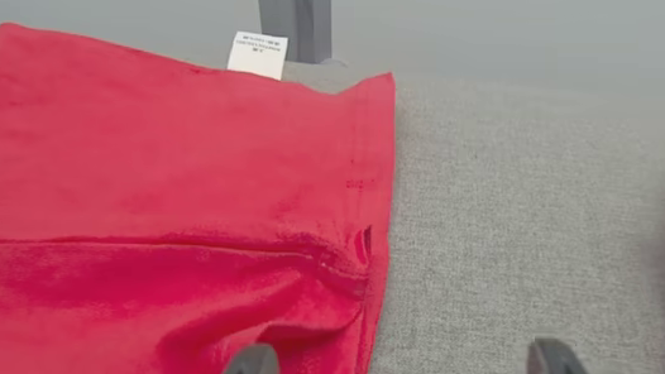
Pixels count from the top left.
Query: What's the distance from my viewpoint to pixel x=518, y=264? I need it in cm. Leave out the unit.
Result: 20.9
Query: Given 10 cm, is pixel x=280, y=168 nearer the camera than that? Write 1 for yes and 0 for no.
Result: 0
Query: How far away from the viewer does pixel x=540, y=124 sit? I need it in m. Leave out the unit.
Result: 0.305
